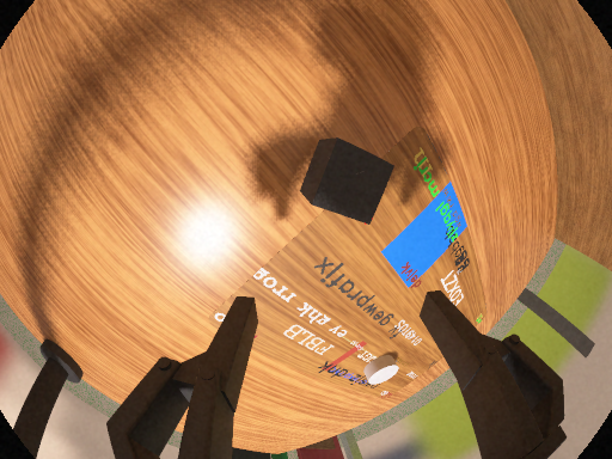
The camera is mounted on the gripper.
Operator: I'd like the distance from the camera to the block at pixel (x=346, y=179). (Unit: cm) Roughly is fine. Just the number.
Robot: 11
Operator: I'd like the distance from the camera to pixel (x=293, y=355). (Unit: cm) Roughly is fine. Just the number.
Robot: 20
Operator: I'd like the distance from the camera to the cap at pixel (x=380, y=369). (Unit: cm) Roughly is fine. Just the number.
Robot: 22
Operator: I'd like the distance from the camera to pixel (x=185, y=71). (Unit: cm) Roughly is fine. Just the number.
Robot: 10
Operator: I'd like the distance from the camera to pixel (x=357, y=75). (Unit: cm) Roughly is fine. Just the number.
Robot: 12
